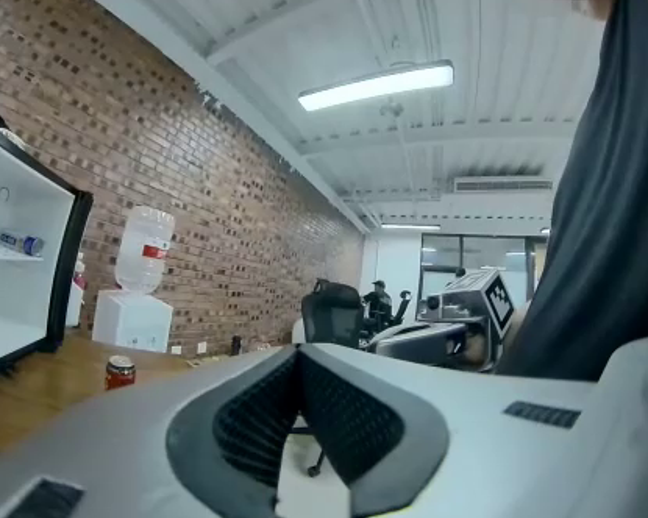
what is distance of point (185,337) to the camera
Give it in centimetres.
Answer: That's 166.1 centimetres.
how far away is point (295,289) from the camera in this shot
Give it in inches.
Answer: It's about 123.8 inches away.
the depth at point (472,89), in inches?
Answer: Point (472,89) sits about 67.2 inches away.
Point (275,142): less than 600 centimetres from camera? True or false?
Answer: true
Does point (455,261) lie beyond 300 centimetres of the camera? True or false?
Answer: true
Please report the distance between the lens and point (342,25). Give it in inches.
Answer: Around 50.2 inches.
